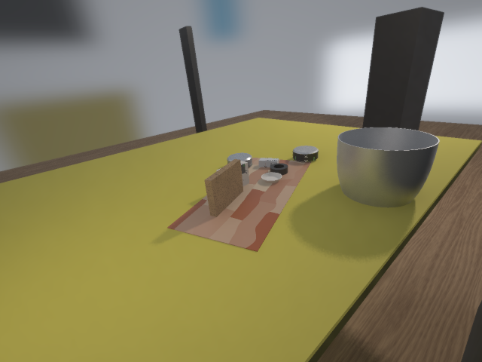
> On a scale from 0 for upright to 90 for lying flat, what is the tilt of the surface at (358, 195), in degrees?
17
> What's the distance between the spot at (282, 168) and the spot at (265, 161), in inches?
3.2
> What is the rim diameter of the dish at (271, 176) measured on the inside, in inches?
2.2
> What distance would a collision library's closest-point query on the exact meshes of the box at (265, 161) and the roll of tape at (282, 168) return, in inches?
0.3
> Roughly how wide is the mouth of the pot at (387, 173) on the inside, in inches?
7.4
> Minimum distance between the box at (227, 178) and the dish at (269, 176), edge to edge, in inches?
2.8
